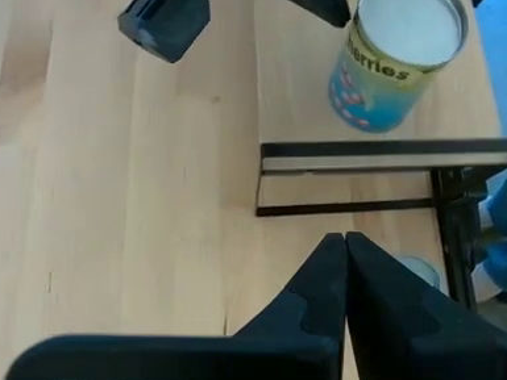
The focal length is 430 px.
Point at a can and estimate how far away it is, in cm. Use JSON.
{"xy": [408, 26], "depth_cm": 25.0}
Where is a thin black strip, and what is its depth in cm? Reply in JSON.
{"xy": [315, 209], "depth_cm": 45.9}
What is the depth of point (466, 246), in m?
0.453
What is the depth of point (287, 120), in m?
0.326
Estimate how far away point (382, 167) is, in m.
0.304
